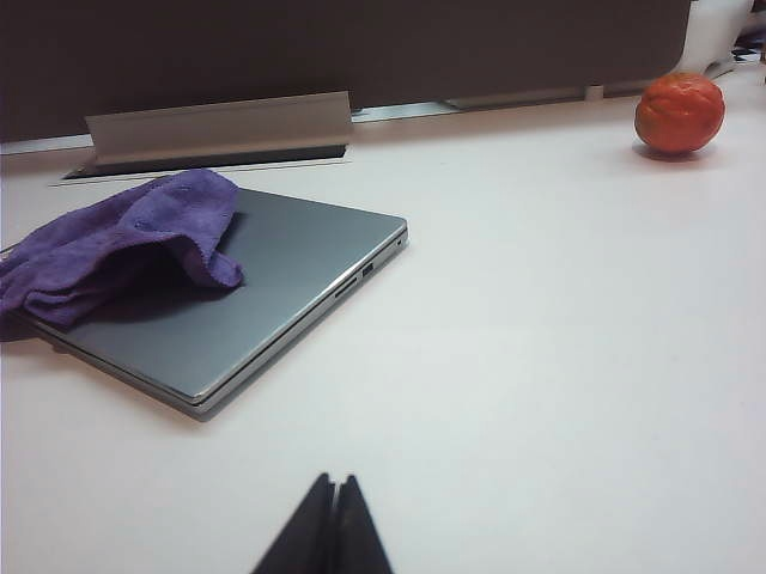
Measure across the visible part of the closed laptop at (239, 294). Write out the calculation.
Real size ≈ 22.9 cm
Edge pixels: (115, 376), (368, 211)
Apparent size = √((368 - 115)² + (376 - 211)²) = 302 px
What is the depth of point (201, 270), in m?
0.374
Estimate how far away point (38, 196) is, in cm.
66.1
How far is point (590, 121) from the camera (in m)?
0.652
